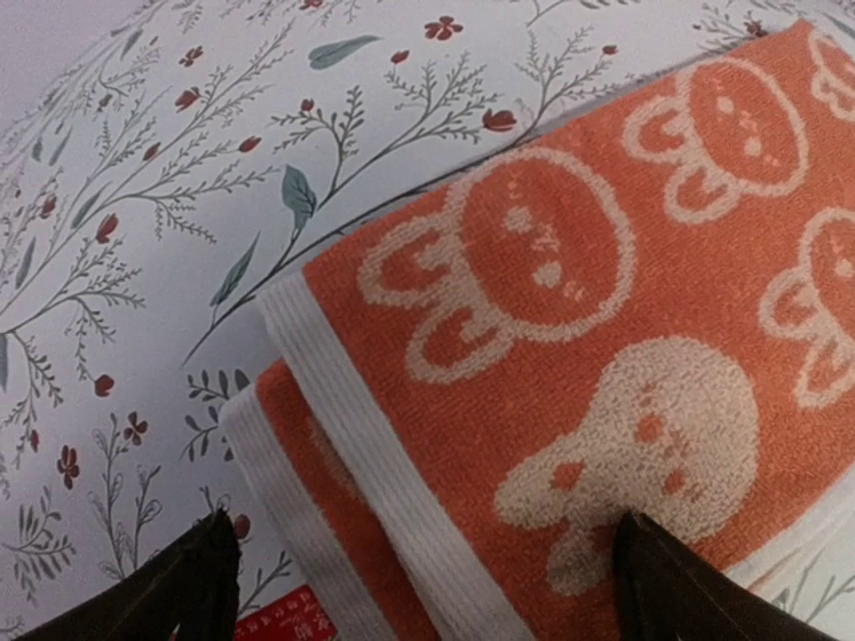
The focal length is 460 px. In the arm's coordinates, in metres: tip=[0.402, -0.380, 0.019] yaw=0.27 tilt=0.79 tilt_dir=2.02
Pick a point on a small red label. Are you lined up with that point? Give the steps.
Small red label: at (295, 617)
Spot straight below the gripper: (425, 545)
Error right in the picture ≈ -0.037 m
Error up in the picture ≈ -0.026 m
Picture right, in the arm's axes = (cos(yaw), sin(yaw)) = (cos(0.27), sin(0.27)) = (0.964, 0.267)
Picture up, in the arm's axes = (-sin(yaw), cos(yaw)) = (-0.267, 0.964)
Move = error right * picture right + error up * picture up = -0.037 * (0.964, 0.267) + (-0.026) * (-0.267, 0.964) = (-0.029, -0.035) m
Target = tip + move = (0.402, -0.380) + (-0.029, -0.035) = (0.373, -0.415) m
Length of the move = sqrt((-0.029)^2 + (-0.035)^2) = 0.045 m
Lined up (within 0.02 m)? 0.045 >= 0.02, so no
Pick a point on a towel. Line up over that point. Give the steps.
Towel: at (601, 327)
Spot straight below the gripper: (425, 545)
Error right in the picture ≈ 0.042 m
Error up in the picture ≈ 0.047 m
Picture right, in the arm's axes = (cos(yaw), sin(yaw)) = (cos(0.27), sin(0.27)) = (0.964, 0.267)
Picture up, in the arm's axes = (-sin(yaw), cos(yaw)) = (-0.267, 0.964)
Move = error right * picture right + error up * picture up = 0.042 * (0.964, 0.267) + 0.047 * (-0.267, 0.964) = (0.028, 0.057) m
Target = tip + move = (0.402, -0.380) + (0.028, 0.057) = (0.430, -0.323) m
Length of the move = sqrt(0.028^2 + 0.057^2) = 0.064 m
Lined up to begin with (within 0.02 m)? 0.064 >= 0.02, so no
